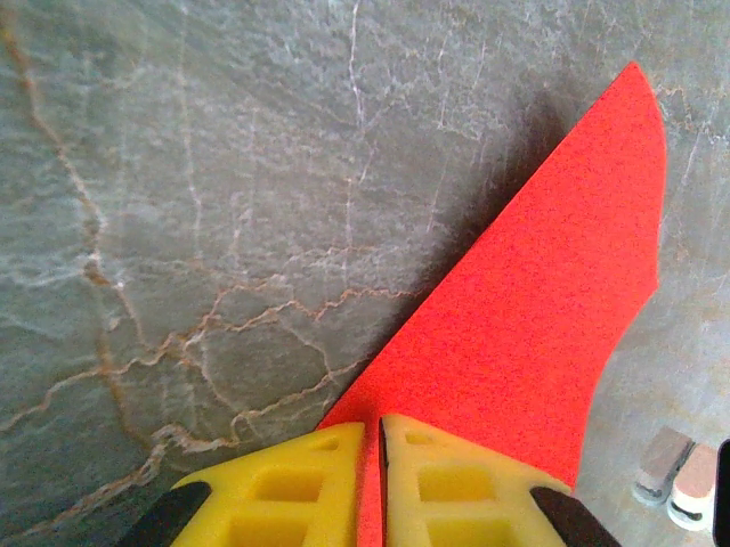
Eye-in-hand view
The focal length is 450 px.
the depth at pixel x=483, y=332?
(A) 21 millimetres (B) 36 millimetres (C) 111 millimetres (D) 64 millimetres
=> (C)
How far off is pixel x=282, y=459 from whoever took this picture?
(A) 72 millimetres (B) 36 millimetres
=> (A)
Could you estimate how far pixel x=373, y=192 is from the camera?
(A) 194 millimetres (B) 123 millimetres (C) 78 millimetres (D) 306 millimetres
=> (C)
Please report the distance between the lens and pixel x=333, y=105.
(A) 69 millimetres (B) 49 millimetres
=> (A)
